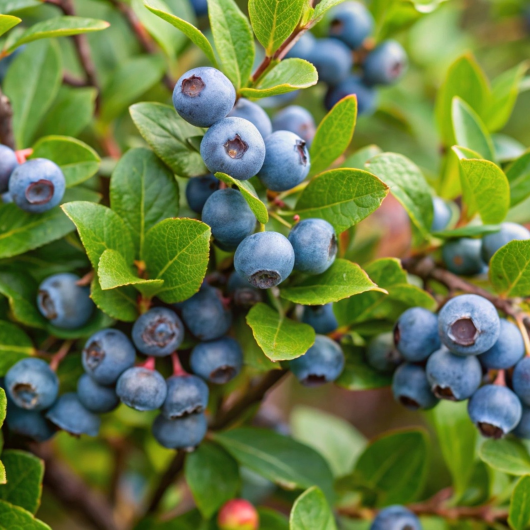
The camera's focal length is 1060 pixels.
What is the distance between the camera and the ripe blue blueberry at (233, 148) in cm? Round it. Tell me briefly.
Depth: 20 centimetres.
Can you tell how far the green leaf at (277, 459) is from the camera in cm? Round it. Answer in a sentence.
The camera is 25 centimetres from the green leaf at (277, 459).
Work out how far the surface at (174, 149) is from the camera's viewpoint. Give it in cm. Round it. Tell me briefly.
21 centimetres, roughly.
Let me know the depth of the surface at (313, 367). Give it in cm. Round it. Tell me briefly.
Roughly 22 centimetres.
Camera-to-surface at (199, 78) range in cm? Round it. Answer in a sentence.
I'd estimate 20 centimetres.
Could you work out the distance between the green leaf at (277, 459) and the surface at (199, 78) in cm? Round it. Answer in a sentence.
It comes to 9 centimetres.
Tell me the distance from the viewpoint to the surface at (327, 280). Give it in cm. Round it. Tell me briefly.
Roughly 21 centimetres from the viewpoint.
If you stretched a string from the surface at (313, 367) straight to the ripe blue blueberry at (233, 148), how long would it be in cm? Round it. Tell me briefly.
Around 5 centimetres, point to point.
